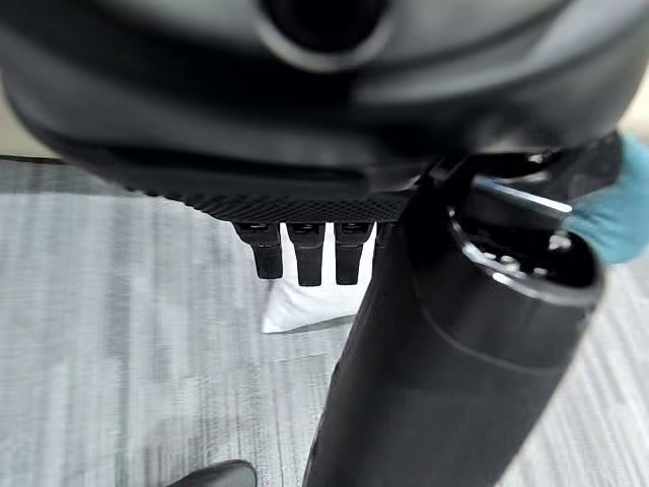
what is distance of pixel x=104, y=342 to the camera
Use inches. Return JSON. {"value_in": 21.0}
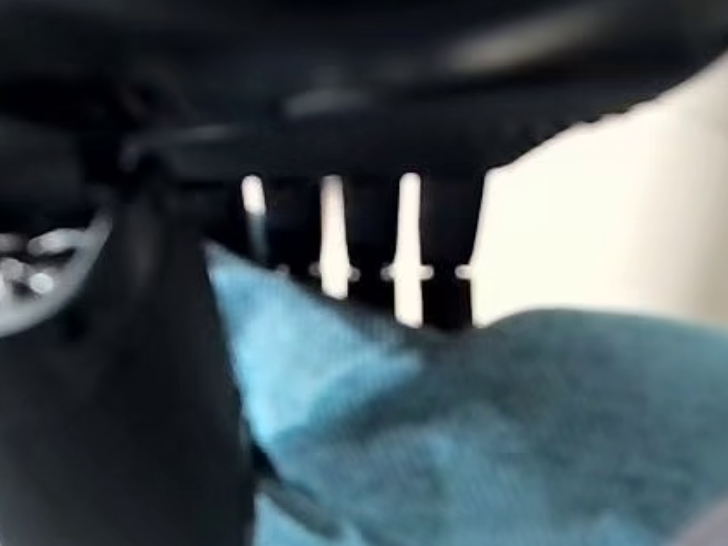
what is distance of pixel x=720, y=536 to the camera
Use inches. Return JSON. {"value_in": 3.3}
